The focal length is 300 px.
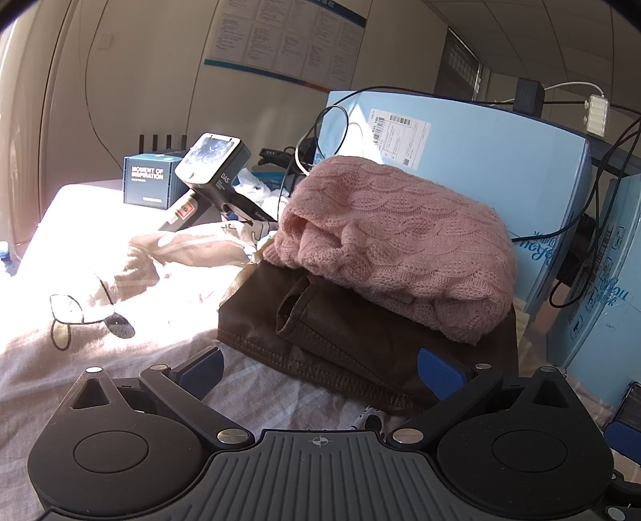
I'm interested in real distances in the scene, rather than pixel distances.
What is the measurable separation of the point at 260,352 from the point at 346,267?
0.287ft

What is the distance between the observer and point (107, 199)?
46.8 cm

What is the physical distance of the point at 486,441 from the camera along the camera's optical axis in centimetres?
5.3

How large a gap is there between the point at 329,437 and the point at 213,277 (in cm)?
26.2

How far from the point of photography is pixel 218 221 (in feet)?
1.260

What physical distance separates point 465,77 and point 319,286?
396.4cm

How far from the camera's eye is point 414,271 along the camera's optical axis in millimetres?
188

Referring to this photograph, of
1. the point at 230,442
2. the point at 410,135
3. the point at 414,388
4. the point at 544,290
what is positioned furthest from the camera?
the point at 410,135

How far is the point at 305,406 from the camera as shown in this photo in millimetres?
187

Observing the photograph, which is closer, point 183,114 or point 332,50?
point 183,114

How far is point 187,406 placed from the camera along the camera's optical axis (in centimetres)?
7.2

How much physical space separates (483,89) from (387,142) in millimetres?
4112

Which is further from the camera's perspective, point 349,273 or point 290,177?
point 290,177

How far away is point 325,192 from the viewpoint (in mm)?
237

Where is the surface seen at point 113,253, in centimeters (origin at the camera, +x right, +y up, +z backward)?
(-24.1, 2.7, -28.5)

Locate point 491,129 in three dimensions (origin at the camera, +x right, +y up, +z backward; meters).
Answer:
(0.205, 0.178, -0.287)

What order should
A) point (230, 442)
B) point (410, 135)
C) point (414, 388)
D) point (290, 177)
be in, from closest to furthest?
point (230, 442), point (414, 388), point (410, 135), point (290, 177)

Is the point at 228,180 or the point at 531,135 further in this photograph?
the point at 228,180

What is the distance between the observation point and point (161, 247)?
292 millimetres

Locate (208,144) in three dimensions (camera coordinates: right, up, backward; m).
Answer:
(-0.149, 0.174, -0.346)

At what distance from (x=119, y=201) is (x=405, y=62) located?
273.4 centimetres

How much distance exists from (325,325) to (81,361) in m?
0.177

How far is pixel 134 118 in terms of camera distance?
1232 mm
